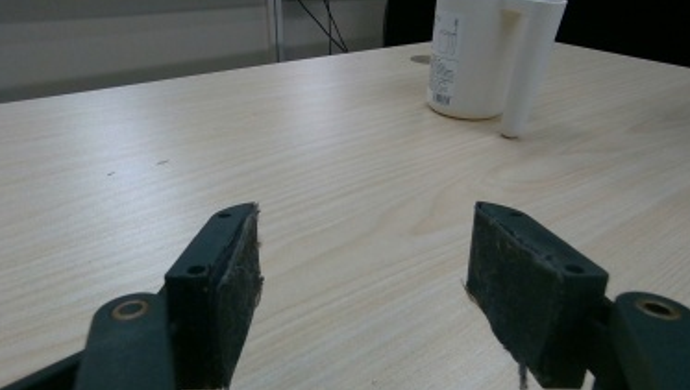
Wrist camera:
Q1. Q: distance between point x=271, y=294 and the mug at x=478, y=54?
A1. Just about 250 millimeters.

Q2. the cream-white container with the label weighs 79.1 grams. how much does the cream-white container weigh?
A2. 79.1 grams

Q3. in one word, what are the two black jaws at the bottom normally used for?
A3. gripping

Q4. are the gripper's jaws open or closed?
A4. open

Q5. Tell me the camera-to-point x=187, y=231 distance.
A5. Depth: 207 millimeters.

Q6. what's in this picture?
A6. a robot gripper's two black jaws are held open over a light wood-grain table, with a cream-white container with a handle and a label near the back.

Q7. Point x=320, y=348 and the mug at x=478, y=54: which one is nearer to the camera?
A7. Point x=320, y=348 is in front.

